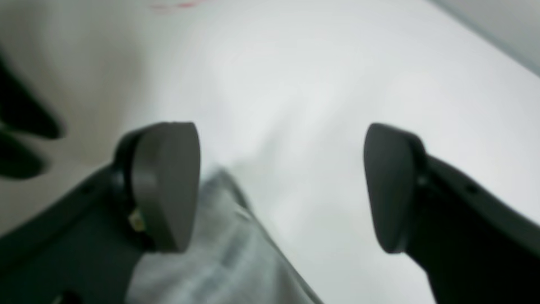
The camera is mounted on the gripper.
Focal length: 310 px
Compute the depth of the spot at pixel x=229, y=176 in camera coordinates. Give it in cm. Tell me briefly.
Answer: Close to 31.4 cm.
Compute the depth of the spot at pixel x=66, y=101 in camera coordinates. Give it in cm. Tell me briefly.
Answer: Close to 34.1 cm.
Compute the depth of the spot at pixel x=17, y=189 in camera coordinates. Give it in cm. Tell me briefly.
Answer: Close to 29.7 cm.
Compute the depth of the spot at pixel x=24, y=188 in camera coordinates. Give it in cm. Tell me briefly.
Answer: Close to 29.8 cm.
